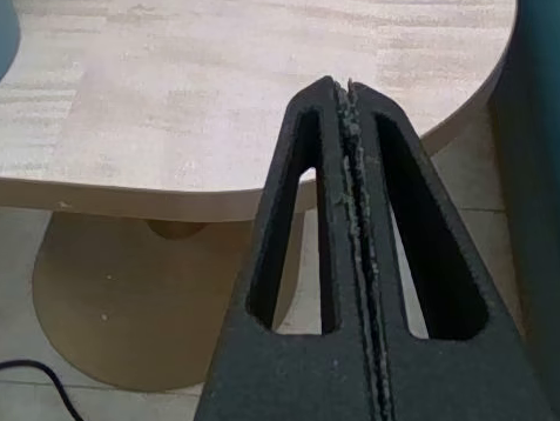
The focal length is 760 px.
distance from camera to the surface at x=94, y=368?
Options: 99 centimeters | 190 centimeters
99 centimeters
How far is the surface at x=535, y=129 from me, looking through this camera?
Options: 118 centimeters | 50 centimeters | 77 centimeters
77 centimeters
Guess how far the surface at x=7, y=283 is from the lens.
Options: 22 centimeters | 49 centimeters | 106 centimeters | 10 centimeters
106 centimeters
